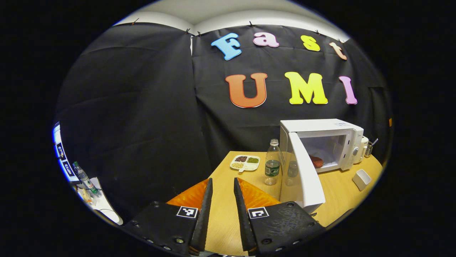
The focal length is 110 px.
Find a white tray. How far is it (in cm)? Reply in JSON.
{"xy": [249, 166], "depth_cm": 53.2}
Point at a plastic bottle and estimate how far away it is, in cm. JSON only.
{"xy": [273, 157], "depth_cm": 36.1}
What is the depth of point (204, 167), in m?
0.859
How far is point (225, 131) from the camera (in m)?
0.828
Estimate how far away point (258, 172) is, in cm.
48.7
